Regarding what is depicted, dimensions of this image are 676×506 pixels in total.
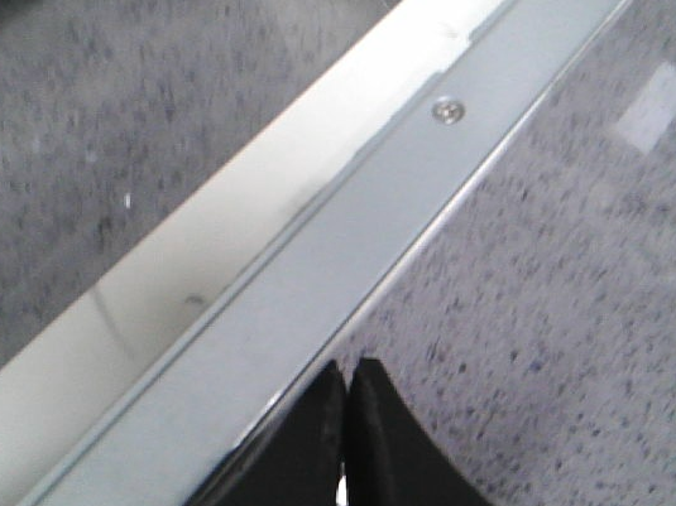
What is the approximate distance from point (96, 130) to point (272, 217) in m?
0.080

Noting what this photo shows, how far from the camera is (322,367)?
0.104 m

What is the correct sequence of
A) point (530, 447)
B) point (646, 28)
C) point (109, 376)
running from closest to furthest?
1. point (109, 376)
2. point (530, 447)
3. point (646, 28)

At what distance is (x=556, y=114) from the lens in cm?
22.4

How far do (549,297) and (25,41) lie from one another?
0.608ft

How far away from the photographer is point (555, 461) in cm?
18.7

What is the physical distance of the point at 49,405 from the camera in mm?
145

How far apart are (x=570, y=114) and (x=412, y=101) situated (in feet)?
0.444

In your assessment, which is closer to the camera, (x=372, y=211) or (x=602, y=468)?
(x=372, y=211)

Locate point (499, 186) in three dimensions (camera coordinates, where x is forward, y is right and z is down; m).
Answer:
(0.211, 0.055, -0.023)

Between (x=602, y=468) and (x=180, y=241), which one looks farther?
(x=602, y=468)

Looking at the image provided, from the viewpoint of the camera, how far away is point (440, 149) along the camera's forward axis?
0.107 m

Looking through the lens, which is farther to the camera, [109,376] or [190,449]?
[109,376]

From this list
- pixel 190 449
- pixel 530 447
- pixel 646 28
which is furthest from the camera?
pixel 646 28

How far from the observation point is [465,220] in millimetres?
205

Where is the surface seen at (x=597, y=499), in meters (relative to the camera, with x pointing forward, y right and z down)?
(0.186, 0.076, 0.072)

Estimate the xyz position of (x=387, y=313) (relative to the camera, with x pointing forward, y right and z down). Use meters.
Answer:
(0.191, 0.015, 0.019)

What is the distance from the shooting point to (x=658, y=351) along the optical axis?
0.202m

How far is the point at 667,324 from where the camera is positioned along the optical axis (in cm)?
20.6

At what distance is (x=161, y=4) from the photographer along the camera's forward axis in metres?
0.209

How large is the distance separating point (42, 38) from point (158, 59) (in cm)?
3.6

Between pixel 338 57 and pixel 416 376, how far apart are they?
11.1cm

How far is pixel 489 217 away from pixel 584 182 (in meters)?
0.039
